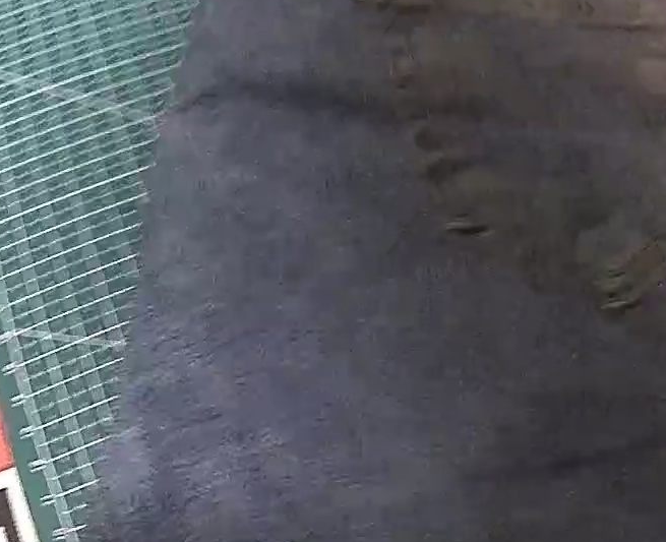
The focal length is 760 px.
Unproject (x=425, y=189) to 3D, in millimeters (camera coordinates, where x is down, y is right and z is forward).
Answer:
(-24, 27, 225)

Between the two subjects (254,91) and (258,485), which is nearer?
(258,485)

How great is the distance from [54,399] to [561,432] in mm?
139

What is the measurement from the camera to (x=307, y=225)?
21.7cm

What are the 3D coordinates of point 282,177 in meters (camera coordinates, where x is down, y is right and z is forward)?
(-0.028, -0.015, 0.224)

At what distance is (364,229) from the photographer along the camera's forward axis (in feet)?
0.713

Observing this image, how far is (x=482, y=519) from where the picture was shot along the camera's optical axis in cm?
18.0

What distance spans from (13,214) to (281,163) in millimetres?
87

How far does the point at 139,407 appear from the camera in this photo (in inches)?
7.44

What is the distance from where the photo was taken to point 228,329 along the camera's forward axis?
20.1 cm

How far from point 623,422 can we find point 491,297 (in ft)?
0.168

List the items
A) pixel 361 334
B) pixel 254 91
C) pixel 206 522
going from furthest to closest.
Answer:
1. pixel 254 91
2. pixel 361 334
3. pixel 206 522

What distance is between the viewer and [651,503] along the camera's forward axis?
0.186m

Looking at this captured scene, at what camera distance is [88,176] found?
236 millimetres

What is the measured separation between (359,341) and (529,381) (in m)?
0.047

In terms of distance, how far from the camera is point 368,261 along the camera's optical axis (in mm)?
212

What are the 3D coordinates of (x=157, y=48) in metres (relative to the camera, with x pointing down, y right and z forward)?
(-0.082, -0.065, 0.265)

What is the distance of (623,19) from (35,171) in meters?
0.220

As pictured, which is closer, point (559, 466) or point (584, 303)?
point (559, 466)

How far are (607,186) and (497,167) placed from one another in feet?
0.122

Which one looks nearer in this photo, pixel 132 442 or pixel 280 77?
pixel 132 442

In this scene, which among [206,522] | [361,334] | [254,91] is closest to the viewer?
[206,522]

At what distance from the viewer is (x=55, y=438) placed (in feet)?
0.634
